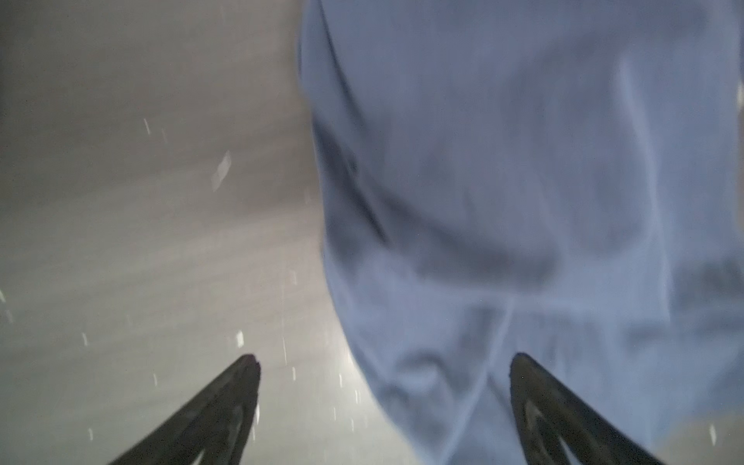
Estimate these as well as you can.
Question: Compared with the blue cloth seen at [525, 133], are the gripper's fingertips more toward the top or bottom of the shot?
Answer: The gripper's fingertips are nearer the bottom of the shot than the blue cloth seen at [525, 133].

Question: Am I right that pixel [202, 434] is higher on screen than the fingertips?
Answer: No.

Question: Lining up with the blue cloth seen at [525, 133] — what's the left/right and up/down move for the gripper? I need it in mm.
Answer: Move 100 mm to the right and 60 mm up to align with the blue cloth seen at [525, 133].

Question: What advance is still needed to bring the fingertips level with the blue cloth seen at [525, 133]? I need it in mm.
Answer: 118 mm more.

